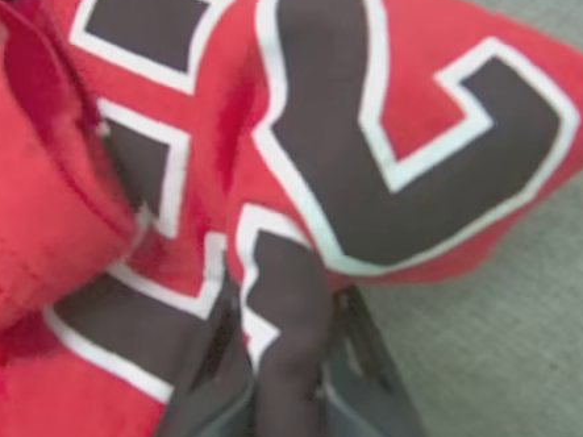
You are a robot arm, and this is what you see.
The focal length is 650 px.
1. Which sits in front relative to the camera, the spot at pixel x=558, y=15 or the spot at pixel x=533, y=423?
the spot at pixel x=533, y=423
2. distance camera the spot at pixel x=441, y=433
14.2 cm
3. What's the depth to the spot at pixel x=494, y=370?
14.4 cm
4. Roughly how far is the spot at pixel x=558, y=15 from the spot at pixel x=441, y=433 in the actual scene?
10.9 cm
